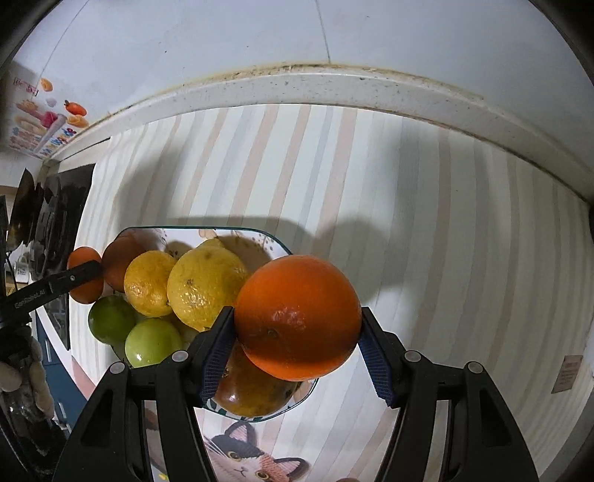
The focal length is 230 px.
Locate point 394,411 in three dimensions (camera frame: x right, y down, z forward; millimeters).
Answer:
(84, 136, 147)

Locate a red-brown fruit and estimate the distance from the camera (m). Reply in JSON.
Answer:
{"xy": [253, 389], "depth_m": 0.117}

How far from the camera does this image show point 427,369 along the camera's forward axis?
0.060m

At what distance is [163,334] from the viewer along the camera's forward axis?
0.159 m

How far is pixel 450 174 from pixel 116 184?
429 millimetres

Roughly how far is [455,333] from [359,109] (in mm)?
221

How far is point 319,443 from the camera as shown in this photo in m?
0.156

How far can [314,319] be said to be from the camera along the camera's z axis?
0.276 ft

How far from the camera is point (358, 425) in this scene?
0.152m

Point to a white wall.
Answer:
(297, 45)

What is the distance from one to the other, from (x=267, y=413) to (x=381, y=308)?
11.3cm

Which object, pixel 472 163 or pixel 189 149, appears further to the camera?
pixel 189 149

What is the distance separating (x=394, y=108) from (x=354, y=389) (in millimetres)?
255

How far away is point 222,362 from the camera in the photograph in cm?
8.6

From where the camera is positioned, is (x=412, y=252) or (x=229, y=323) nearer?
(x=229, y=323)

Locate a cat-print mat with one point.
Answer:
[253,460]

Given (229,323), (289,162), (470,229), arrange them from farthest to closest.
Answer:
(289,162)
(470,229)
(229,323)

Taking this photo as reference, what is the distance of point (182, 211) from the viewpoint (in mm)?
220

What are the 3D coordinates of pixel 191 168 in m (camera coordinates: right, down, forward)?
(-0.117, -0.093, 0.226)

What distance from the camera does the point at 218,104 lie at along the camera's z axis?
0.223 metres
